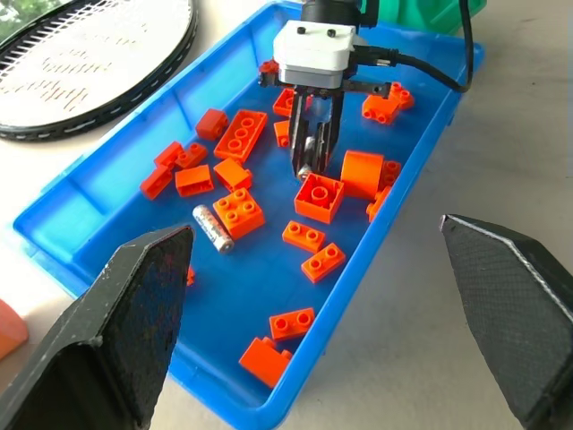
The depth at the spot at 413,98 is 338 millimeters.
Of the spot at 38,307 and the spot at 301,81, the one nearer the lens is the spot at 301,81.
Along the camera's viewing axis, the spot at 33,81 is 439 millimeters out.
The distance between the lens and the spot at 326,98 is 252 millimeters.
The spot at 242,223 and the spot at 38,307 are 169 millimeters apart.
